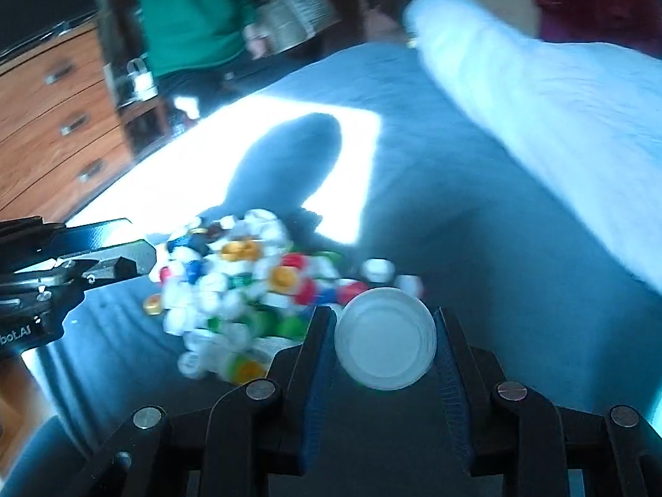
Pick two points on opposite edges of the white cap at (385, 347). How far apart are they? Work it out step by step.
Real span ≈ 3.2 cm
Endpoints: (385, 287), (385, 391)
Span in pixels = 391 − 287 = 104 px
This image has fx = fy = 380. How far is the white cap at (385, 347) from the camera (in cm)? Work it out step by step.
Distance from the camera = focal length × real span ÷ span in pixels = 380 × 3.2 ÷ 104 = 11.7 cm
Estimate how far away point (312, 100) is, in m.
0.916
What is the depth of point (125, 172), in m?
1.187
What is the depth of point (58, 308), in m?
0.113
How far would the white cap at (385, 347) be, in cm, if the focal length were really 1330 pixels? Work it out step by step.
Distance from the camera = focal length × real span ÷ span in pixels = 1330 × 3.2 ÷ 104 = 40.9 cm
